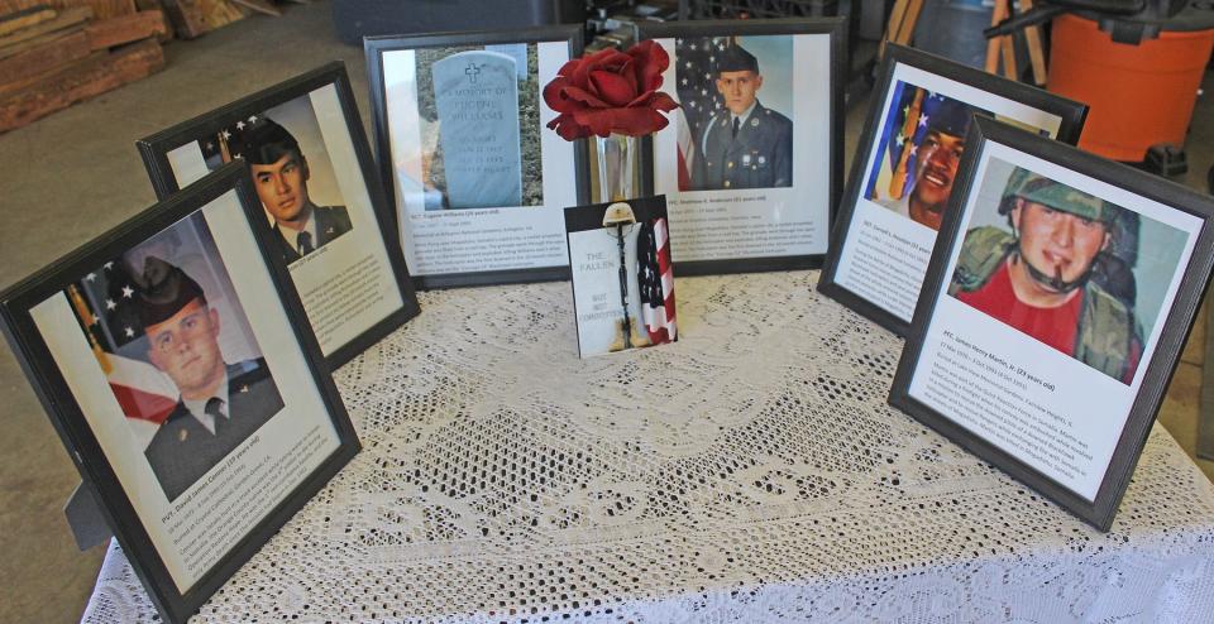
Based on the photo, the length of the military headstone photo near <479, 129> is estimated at eighteen centimetres.
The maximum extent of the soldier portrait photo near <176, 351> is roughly twenty-one centimetres.
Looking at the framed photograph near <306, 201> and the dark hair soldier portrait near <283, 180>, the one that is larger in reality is the framed photograph.
